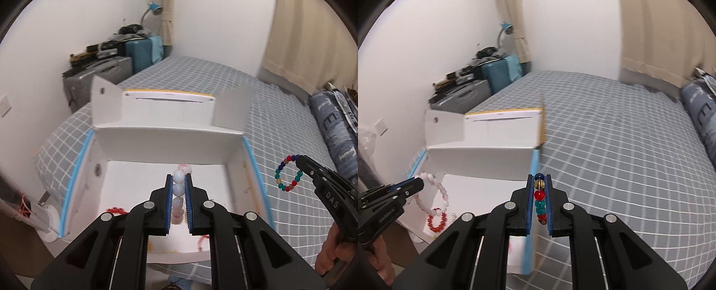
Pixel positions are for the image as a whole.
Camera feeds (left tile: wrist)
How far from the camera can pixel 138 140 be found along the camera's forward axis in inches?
11.39

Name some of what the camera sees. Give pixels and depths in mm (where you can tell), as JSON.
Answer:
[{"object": "pale pink bracelet", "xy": [178, 189]}, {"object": "open white box", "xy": [157, 144], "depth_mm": 303}]

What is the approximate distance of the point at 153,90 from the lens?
463 mm

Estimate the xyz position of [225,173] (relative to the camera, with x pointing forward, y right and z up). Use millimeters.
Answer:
(355, 129, -74)

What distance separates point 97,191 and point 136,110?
31.2 centimetres

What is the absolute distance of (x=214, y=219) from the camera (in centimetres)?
6.3

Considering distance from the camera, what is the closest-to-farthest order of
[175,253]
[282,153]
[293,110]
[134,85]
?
[175,253] < [282,153] < [134,85] < [293,110]

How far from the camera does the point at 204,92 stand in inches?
28.18

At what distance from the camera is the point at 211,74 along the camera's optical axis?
90.5cm

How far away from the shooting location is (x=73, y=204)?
16.3 centimetres

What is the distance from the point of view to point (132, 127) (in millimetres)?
262

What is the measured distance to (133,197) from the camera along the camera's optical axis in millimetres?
289

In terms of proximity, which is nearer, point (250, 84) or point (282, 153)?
point (282, 153)

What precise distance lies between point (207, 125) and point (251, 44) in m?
0.96

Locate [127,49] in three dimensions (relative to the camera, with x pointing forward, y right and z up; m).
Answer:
(0.763, -0.368, 0.702)

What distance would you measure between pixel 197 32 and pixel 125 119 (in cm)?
107.0

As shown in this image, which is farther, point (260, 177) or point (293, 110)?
point (293, 110)

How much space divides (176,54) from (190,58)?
183 millimetres
